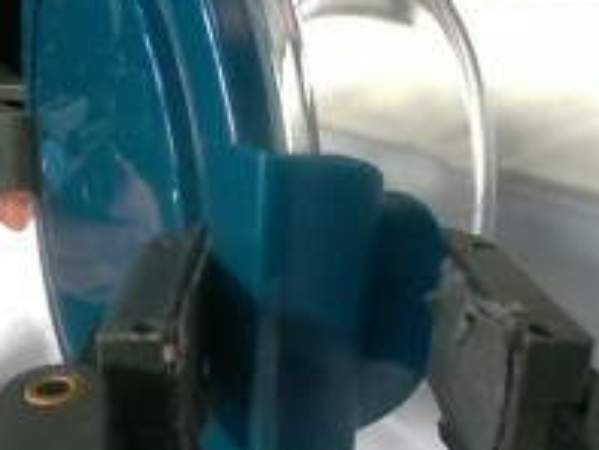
(1) Work out how far the spot at [120, 326] is from the spot at [281, 314]. [centimeters]
Solution: 2.4 cm
(2) What's the depth of the spot at [478, 38] in this frame?
(1) 27.5 cm
(2) 69.9 cm
(3) 111.6 cm
(4) 43.8 cm
Solution: (1)
(3) which one closer to camera, the spot at [120, 326] or the spot at [232, 393]?
(1) the spot at [232, 393]
(2) the spot at [120, 326]
Solution: (2)
(4) what depth is the spot at [266, 186] at
(1) 15.5 cm
(2) 8.2 cm
Solution: (2)
